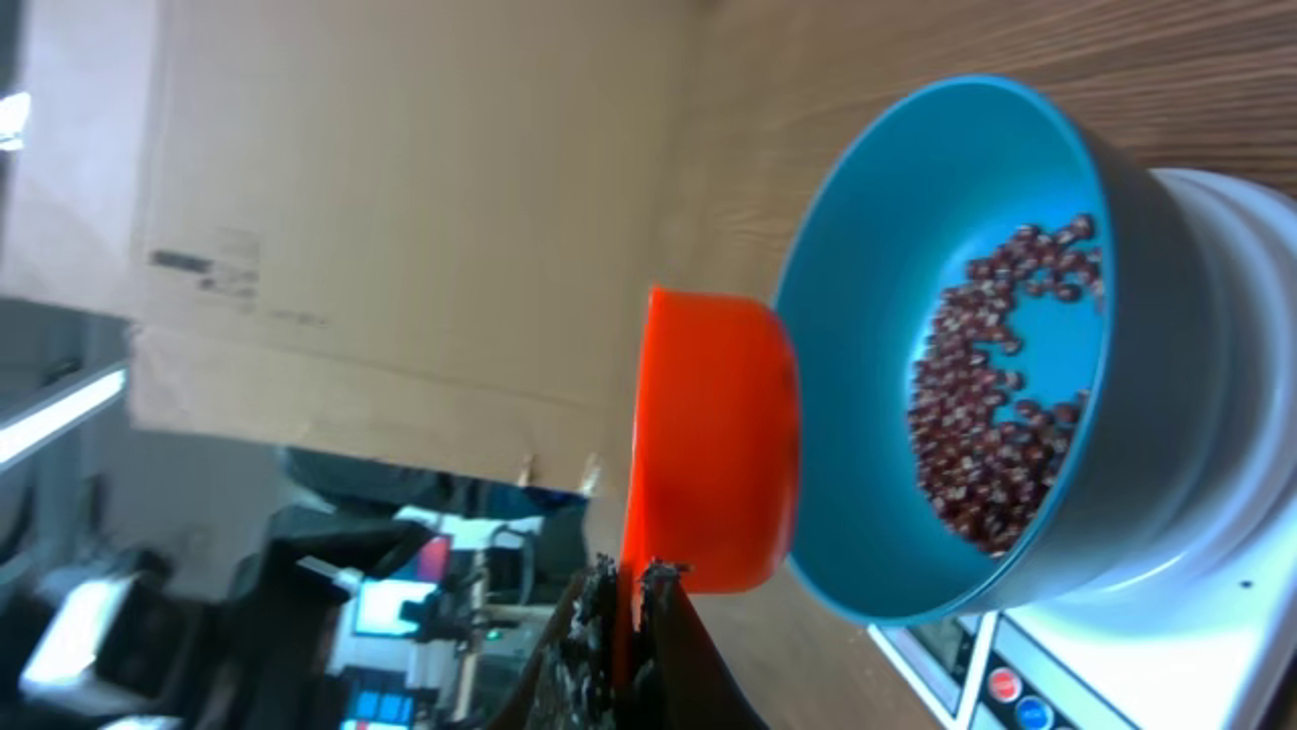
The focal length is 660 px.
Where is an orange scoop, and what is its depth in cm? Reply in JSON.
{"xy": [714, 459], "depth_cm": 11.4}
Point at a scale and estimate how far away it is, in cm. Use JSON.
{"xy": [1160, 649], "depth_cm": 18.6}
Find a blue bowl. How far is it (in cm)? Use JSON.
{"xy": [975, 163], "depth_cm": 22.9}
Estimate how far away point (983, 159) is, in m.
0.225
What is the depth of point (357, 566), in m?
0.336
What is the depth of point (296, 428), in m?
1.007
